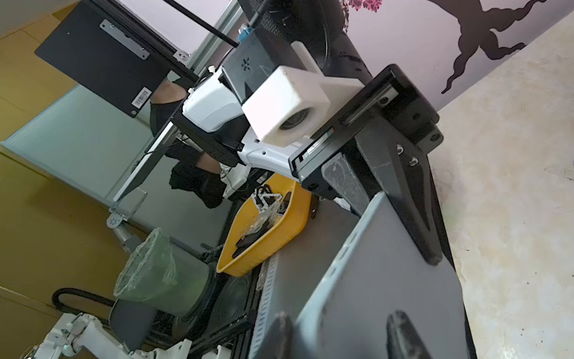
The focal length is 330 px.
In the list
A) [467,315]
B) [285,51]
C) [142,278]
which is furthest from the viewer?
[142,278]

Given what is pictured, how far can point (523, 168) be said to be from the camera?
0.435 m

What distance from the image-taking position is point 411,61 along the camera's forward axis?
67.6 centimetres

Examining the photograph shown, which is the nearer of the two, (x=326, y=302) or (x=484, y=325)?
(x=326, y=302)

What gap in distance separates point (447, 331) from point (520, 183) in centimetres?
37.6

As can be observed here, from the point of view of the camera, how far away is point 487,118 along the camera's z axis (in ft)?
1.762

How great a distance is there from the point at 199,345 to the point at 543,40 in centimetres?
101.9

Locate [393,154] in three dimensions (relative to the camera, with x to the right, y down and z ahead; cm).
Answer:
(6.4, -1.4, 18.9)

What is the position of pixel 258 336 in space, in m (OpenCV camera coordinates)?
(-0.053, 0.314, 0.780)

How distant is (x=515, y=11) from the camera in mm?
565

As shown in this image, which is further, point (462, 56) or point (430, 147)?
point (462, 56)

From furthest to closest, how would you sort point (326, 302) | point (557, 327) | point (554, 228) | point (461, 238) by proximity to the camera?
point (461, 238), point (554, 228), point (557, 327), point (326, 302)

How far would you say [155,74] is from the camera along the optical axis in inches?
35.32

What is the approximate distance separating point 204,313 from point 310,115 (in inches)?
55.69

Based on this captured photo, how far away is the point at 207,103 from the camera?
447 mm

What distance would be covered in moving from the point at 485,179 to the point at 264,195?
71.7 centimetres

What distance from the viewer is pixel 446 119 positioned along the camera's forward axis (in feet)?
2.056

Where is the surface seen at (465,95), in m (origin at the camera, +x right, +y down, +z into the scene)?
(0.362, -0.158, 0.612)

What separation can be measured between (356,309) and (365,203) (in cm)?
9.5

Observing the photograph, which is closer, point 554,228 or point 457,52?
point 554,228

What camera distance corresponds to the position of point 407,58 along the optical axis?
2.202 ft

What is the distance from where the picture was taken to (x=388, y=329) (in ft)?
0.314

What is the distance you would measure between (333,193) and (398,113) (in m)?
0.073
